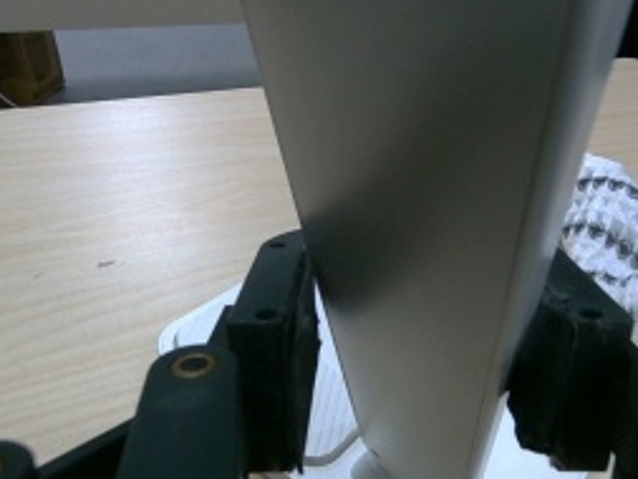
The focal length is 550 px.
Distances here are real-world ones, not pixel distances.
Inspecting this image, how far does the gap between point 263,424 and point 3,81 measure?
2.00m

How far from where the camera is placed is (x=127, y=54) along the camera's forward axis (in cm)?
223.6

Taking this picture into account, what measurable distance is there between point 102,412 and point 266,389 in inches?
7.32

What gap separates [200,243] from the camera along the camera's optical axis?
1.058 feet

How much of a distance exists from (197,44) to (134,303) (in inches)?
91.39

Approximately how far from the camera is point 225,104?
0.47 m

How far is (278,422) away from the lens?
0.255ft

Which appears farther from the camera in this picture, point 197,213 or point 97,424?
point 197,213

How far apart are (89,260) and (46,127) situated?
0.17 meters

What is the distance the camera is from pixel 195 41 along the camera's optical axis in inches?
94.70

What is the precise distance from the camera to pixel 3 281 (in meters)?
0.29

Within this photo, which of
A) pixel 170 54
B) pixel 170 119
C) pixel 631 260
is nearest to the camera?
pixel 631 260

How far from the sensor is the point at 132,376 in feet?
0.82

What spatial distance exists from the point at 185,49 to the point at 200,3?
84.2cm

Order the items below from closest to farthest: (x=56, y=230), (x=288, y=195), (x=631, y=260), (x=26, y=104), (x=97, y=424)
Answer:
(x=97, y=424) < (x=631, y=260) < (x=56, y=230) < (x=288, y=195) < (x=26, y=104)

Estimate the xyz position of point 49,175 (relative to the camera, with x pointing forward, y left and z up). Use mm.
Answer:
(370, 175, 42)

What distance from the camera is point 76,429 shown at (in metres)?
0.23

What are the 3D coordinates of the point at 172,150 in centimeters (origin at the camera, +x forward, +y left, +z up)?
(40.3, 10.4, 6.5)

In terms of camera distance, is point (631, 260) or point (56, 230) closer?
point (631, 260)

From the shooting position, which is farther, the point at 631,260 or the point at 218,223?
the point at 218,223

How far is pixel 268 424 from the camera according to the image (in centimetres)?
7.8

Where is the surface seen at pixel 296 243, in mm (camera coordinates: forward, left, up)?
(101, 4, -1)
